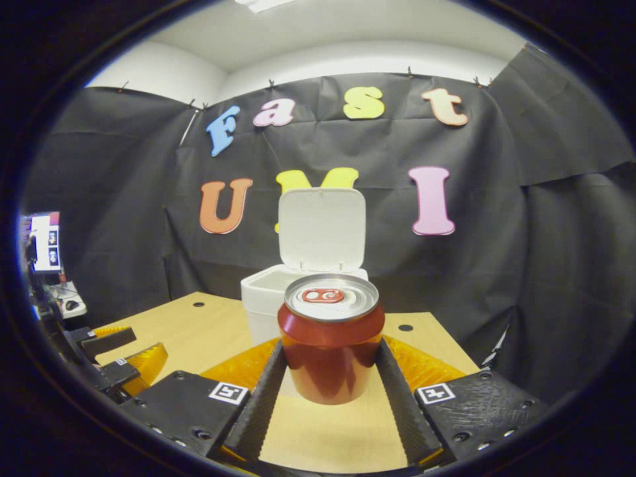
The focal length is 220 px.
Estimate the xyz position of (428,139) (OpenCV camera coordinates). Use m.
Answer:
(0.446, -0.477, 0.708)

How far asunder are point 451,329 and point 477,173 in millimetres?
742

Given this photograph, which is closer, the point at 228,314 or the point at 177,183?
the point at 228,314

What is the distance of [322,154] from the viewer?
862 mm

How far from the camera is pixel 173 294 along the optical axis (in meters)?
1.027

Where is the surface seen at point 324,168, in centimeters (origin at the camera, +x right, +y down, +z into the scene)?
(2.2, -33.5, 85.5)

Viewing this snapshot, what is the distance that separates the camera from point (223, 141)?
99.4cm

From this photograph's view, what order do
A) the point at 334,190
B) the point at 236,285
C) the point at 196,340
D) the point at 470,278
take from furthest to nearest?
the point at 236,285 → the point at 470,278 → the point at 196,340 → the point at 334,190

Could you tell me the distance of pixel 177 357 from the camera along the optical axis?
15.87 inches

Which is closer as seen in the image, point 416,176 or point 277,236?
point 416,176

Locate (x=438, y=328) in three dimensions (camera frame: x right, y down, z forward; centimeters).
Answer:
(42.5, 36.4, 60.8)

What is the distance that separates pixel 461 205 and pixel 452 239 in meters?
0.153

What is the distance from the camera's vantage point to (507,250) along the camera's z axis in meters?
0.585

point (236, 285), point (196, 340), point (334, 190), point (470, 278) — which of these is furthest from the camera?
point (236, 285)

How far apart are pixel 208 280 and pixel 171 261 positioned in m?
0.304

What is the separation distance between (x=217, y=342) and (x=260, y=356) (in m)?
0.586

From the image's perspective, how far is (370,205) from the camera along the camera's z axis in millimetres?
795

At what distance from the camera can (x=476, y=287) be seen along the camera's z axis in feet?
2.131

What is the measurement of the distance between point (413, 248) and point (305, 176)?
0.550 meters

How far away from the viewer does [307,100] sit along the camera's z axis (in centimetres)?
89.4

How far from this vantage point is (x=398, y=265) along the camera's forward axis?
2.481 ft

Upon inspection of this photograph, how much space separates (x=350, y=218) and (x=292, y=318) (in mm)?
359

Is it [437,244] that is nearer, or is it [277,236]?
[437,244]
